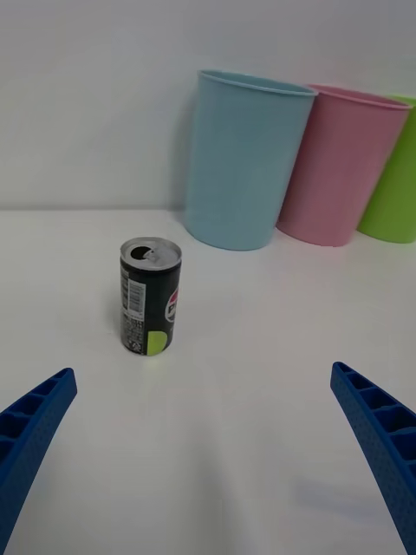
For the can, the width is 5.0 centimetres.
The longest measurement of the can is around 11.3 centimetres.
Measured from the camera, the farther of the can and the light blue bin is the light blue bin.
